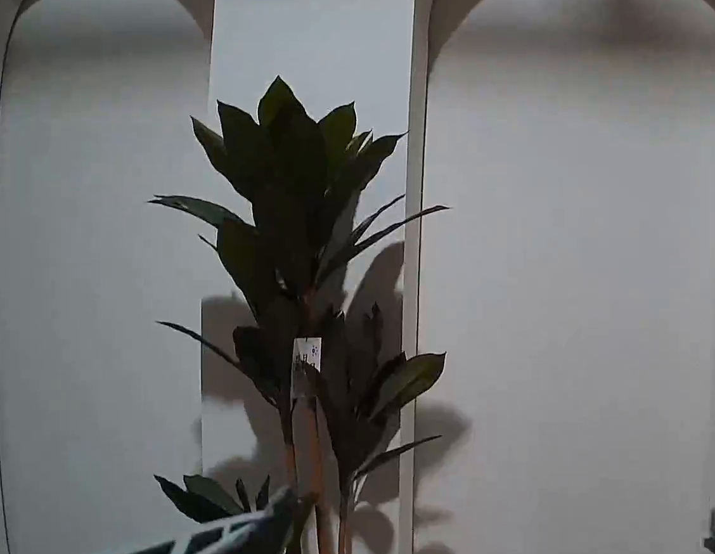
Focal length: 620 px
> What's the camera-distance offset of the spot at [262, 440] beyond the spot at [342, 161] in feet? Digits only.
1.0
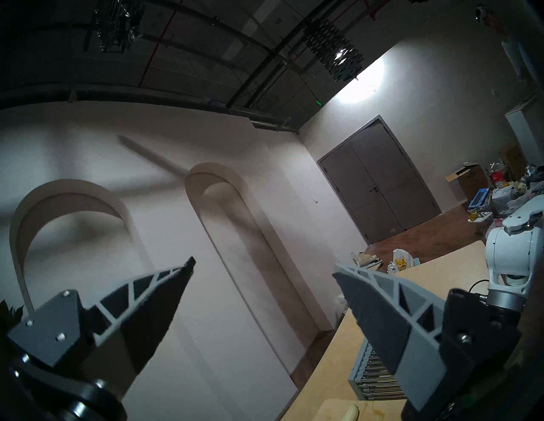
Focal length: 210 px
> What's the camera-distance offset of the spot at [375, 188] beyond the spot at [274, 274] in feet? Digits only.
5.8
